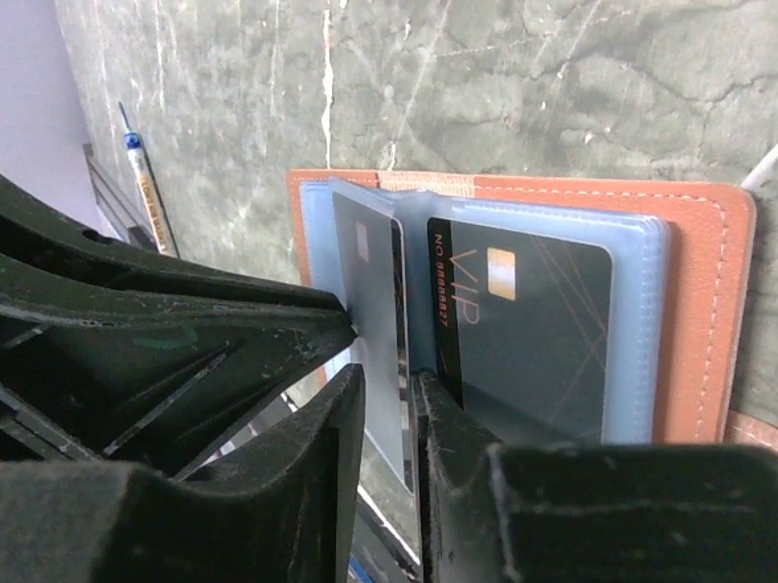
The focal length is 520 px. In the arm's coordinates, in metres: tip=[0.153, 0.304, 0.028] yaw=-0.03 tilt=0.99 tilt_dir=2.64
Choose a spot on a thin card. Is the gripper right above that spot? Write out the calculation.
Thin card: pixel (520, 299)
Where the gripper would land: (402, 368)
Offset right in the picture ≈ 0.036 m
Offset up in the picture ≈ 0.035 m
Picture right, in the arm's axes = (cos(yaw), sin(yaw)) = (cos(-0.03), sin(-0.03)) = (1.000, -0.030)
Picture up, in the arm's axes = (-sin(yaw), cos(yaw)) = (0.030, 1.000)
Move = offset right × picture right + offset up × picture up = 0.036 × (1.000, -0.030) + 0.035 × (0.030, 1.000) = (0.037, 0.034) m
New position = tip + move = (0.153, 0.304) + (0.037, 0.034) = (0.190, 0.338) m
Distance to move = √(0.037² + 0.034²) = 0.050 m
Lined up (within 0.02 m)? 0.050 ≥ 0.02, so no
